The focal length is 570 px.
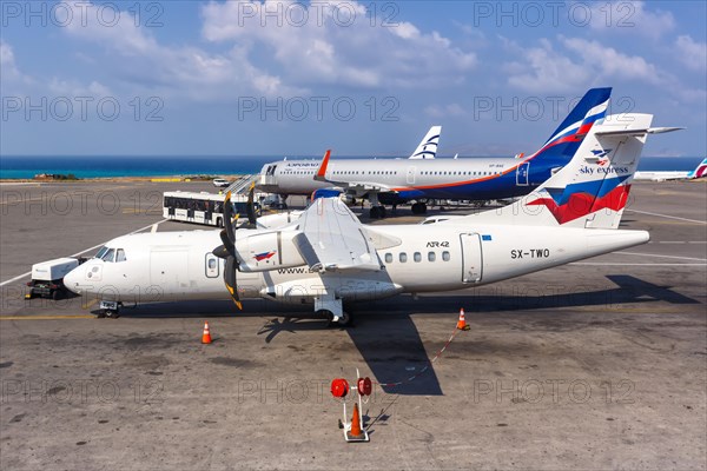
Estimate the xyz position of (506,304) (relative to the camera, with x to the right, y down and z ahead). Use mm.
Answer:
(6110, 2760, 22734)

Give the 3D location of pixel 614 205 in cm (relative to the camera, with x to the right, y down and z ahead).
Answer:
(948, -109, 2062)

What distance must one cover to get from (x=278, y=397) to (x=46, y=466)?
511 cm

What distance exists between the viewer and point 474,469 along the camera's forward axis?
1077 centimetres

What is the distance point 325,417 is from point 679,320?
14125 mm

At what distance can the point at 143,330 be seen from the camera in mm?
19344

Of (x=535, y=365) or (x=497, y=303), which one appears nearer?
(x=535, y=365)

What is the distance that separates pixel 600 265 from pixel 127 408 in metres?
24.8

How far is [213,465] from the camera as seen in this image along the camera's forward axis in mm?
10953

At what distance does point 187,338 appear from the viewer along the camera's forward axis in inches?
728

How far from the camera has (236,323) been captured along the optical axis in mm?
20188

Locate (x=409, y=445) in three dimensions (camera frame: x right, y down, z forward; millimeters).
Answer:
(1151, 4324, 11672)

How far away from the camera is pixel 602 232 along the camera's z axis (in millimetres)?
20312

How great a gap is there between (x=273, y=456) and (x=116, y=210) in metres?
50.8

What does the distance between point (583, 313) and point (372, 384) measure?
1032 cm

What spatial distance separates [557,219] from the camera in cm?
2073

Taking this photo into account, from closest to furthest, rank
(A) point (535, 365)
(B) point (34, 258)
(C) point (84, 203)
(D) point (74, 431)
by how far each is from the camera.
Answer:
(D) point (74, 431) < (A) point (535, 365) < (B) point (34, 258) < (C) point (84, 203)

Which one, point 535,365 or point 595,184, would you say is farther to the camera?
point 595,184

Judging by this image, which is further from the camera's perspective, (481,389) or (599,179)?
(599,179)

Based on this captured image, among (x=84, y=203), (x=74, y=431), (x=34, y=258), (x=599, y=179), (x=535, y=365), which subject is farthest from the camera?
(x=84, y=203)

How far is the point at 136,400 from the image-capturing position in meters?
13.8

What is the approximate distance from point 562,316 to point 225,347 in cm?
1210

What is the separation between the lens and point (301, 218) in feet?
63.6
